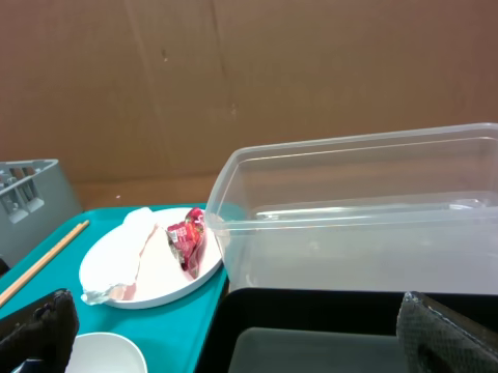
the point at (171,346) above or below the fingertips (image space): Below.
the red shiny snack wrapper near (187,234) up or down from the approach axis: Down.
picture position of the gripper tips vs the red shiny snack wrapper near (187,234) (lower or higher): Lower.
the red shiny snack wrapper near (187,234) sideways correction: 64 mm to the left.
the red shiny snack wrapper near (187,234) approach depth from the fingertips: 297 mm.
